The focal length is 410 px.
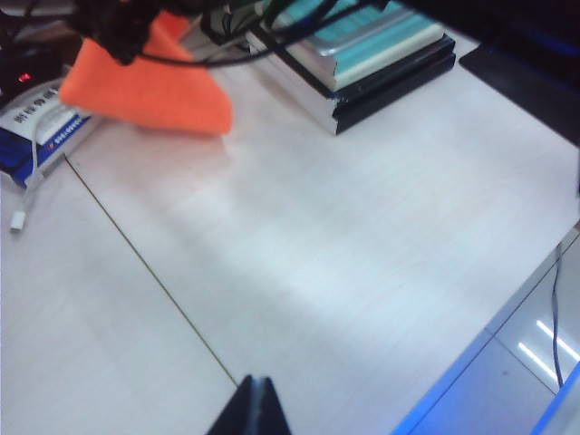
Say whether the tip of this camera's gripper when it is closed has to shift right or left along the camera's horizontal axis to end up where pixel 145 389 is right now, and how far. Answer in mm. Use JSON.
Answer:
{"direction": "left", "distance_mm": 141}

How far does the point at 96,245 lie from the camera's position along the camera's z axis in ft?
1.582

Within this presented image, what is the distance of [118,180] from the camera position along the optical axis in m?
0.532

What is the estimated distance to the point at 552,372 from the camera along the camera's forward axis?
123.3 centimetres

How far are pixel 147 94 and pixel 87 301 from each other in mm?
253

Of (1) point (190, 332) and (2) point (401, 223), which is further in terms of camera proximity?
(2) point (401, 223)

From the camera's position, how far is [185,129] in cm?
55.9

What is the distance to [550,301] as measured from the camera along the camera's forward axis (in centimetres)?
135.7

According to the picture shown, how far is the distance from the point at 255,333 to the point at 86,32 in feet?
1.067

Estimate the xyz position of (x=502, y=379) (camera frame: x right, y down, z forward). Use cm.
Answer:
(59.4, 46.6, 120.1)

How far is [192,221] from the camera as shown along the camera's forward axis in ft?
1.685

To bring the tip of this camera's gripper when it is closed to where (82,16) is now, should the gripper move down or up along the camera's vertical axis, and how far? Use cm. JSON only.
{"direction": "up", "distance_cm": 18.5}

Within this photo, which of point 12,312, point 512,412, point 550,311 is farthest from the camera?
point 550,311

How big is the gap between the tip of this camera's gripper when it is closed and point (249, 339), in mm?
364

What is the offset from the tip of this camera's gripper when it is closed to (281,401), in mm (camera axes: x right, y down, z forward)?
(-7, 147, 322)

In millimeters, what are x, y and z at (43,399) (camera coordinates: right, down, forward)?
(-242, 172, 393)

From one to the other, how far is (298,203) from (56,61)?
0.382 meters

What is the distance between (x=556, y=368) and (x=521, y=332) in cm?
13.6

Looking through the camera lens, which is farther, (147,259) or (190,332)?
(147,259)

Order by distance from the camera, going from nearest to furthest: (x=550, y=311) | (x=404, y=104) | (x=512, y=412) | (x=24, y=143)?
(x=24, y=143), (x=404, y=104), (x=512, y=412), (x=550, y=311)

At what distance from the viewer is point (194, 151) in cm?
57.3

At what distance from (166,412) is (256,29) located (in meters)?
0.551

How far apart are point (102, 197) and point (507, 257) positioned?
52.5cm

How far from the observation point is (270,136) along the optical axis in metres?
0.604

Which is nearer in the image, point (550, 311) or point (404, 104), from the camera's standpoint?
point (404, 104)

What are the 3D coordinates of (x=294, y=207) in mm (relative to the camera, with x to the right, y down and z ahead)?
(-5, -15, 544)

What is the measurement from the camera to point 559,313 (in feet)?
4.391
